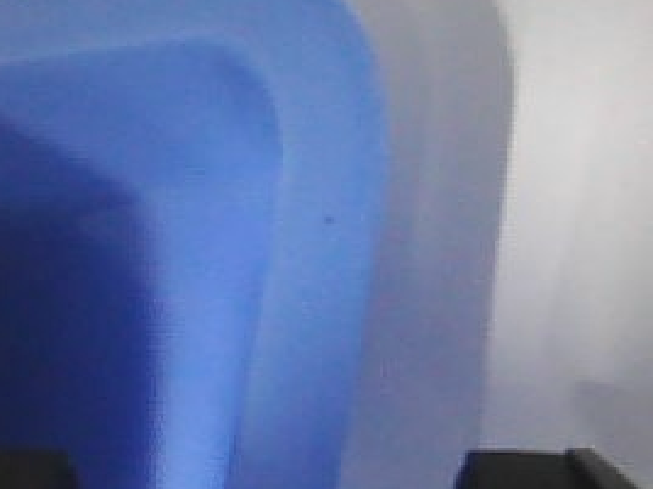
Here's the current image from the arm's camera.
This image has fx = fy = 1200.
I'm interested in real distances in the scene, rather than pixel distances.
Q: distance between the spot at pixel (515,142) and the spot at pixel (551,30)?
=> 0.7 in or so.
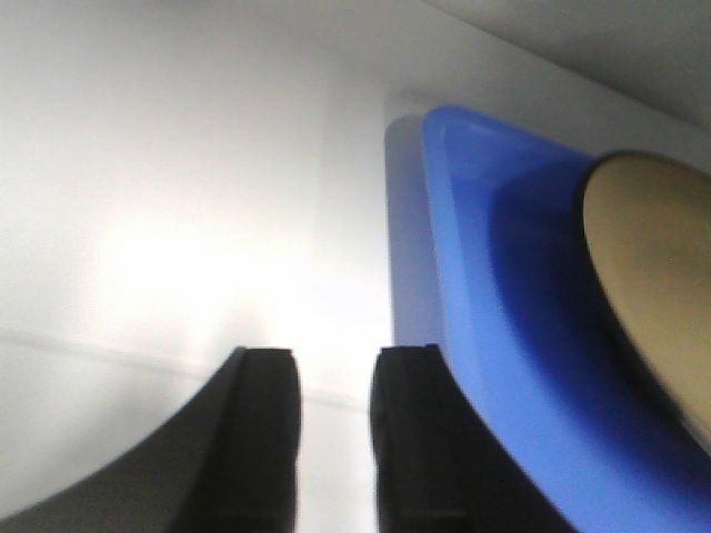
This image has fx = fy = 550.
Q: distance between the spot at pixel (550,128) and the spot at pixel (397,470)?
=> 15.5 in or so.
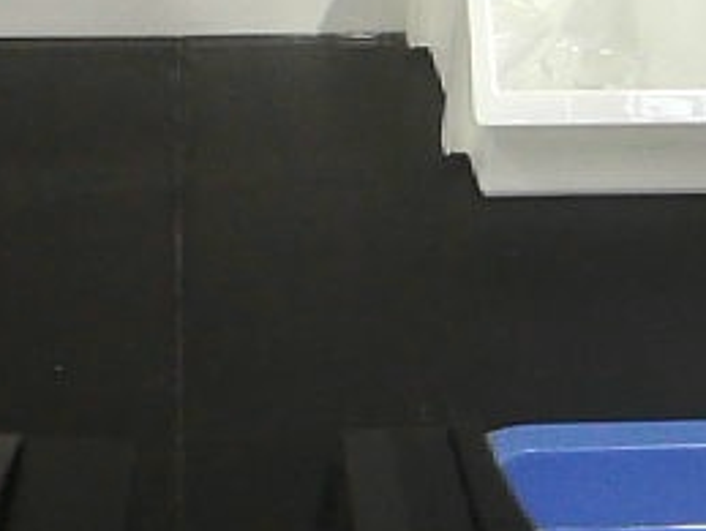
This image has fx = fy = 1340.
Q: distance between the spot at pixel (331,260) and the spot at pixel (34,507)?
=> 20.6 in or so.
